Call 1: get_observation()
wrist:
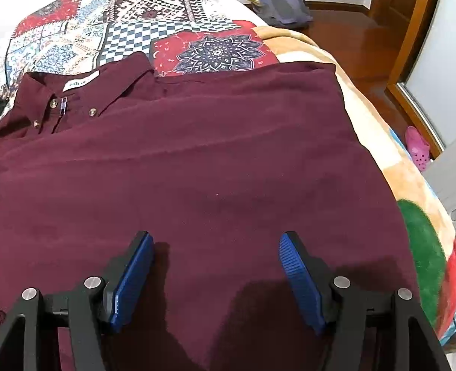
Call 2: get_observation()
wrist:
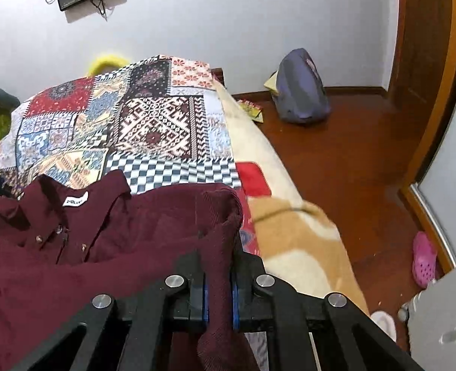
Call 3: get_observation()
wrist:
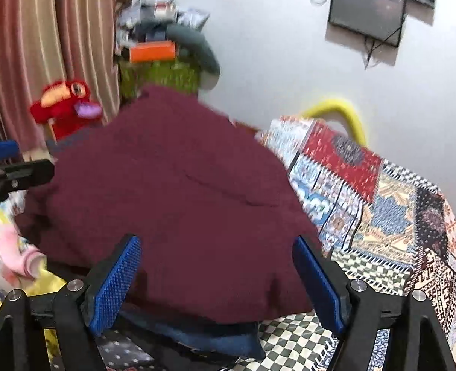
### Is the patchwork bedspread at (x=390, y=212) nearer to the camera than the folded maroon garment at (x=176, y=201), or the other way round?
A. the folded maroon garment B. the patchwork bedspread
A

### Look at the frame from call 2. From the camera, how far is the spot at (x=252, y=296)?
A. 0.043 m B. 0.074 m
B

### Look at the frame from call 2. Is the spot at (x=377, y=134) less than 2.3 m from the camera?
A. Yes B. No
A

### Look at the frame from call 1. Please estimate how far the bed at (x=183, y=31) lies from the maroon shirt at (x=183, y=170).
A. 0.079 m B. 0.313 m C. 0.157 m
B

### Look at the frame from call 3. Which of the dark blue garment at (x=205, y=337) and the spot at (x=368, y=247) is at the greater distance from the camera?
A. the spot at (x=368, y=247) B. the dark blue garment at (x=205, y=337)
A

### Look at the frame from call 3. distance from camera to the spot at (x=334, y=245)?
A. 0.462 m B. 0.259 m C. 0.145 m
A

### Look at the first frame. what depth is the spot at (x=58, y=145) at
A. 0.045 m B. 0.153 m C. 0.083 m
B

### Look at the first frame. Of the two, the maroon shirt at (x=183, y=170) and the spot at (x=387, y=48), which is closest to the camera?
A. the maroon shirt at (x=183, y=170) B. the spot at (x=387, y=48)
A

